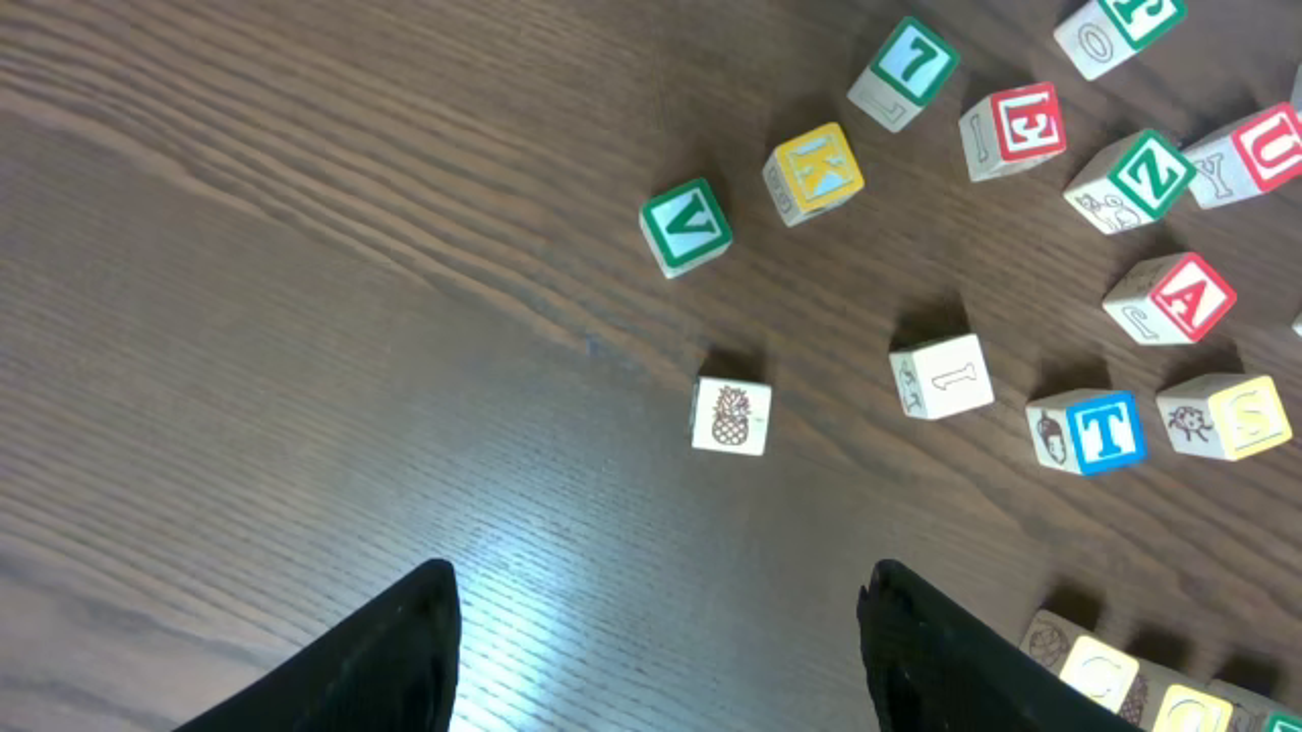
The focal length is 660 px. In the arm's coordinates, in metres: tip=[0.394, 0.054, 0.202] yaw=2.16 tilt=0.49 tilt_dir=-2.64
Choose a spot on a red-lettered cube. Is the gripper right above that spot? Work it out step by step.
Red-lettered cube: at (1010, 129)
Spot straight below the gripper: (632, 453)
Error right in the picture ≈ 0.159 m
Error up in the picture ≈ 0.142 m
Picture right, in the arm's axes = (cos(yaw), sin(yaw)) = (cos(2.16), sin(2.16)) = (-0.556, 0.831)
Picture up, in the arm's axes = (-sin(yaw), cos(yaw)) = (-0.831, -0.556)
Move = error right × picture right + error up × picture up = 0.159 × (-0.556, 0.831) + 0.142 × (-0.831, -0.556) = (-0.206, 0.053) m
Goal = tip + move = (0.394, 0.054) + (-0.206, 0.053) = (0.188, 0.107) m
Length of the move = √((-0.206)² + 0.053²) = 0.213 m
Lined up (within 0.02 m)? 0.213 ≥ 0.02, so no
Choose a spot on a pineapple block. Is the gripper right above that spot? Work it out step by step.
Pineapple block: at (729, 409)
Spot straight below the gripper: (632, 453)
Error right in the picture ≈ 0.040 m
Error up in the picture ≈ 0.022 m
Picture right, in the arm's axes = (cos(yaw), sin(yaw)) = (cos(2.16), sin(2.16)) = (-0.556, 0.831)
Picture up, in the arm's axes = (-sin(yaw), cos(yaw)) = (-0.831, -0.556)
Move = error right × picture right + error up × picture up = 0.040 × (-0.556, 0.831) + 0.022 × (-0.831, -0.556) = (-0.041, 0.021) m
Goal = tip + move = (0.394, 0.054) + (-0.041, 0.021) = (0.353, 0.075) m
Length of the move = √((-0.041)² + 0.021²) = 0.046 m
Lined up (within 0.02 m)? 0.046 ≥ 0.02, so no
